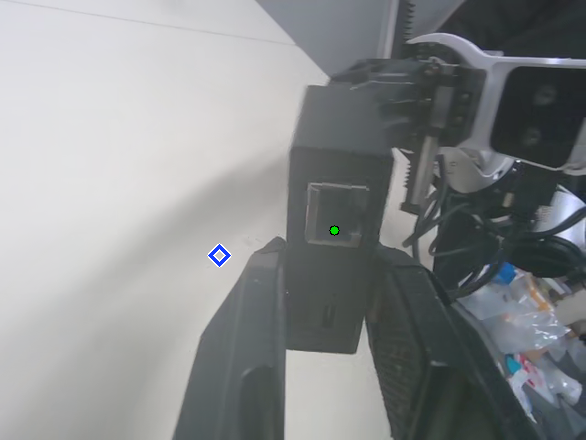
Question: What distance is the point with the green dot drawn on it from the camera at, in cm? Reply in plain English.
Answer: The distance from the camera to the point with the green dot drawn on it is 8.0 cm.

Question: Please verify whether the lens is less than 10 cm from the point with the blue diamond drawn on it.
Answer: Nope.

